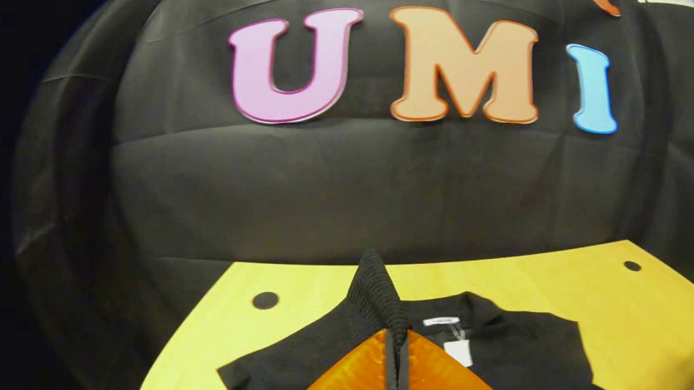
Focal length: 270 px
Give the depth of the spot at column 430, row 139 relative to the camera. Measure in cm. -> roughly 48.3 cm
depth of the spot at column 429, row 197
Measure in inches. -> roughly 20.4 in
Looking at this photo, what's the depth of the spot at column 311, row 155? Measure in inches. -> roughly 20.8 in
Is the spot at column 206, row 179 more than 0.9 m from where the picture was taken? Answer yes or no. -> no
